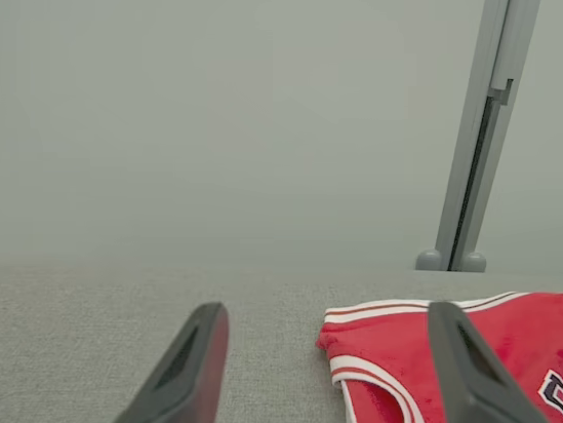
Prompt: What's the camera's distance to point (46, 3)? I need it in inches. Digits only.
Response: 27.2

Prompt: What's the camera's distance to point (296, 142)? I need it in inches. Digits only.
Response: 29.3

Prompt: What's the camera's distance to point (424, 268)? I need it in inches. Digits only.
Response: 31.9

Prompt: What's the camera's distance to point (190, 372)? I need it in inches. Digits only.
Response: 3.3

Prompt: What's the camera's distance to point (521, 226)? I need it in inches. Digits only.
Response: 30.5

